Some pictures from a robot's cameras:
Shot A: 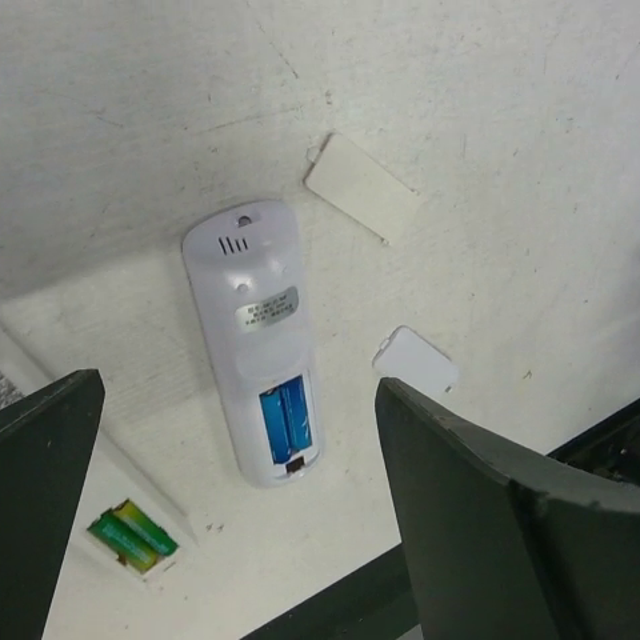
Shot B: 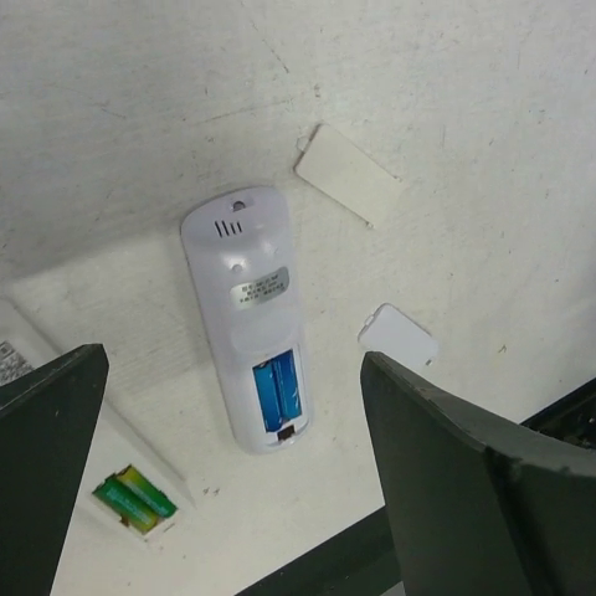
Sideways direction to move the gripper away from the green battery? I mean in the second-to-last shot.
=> Right.
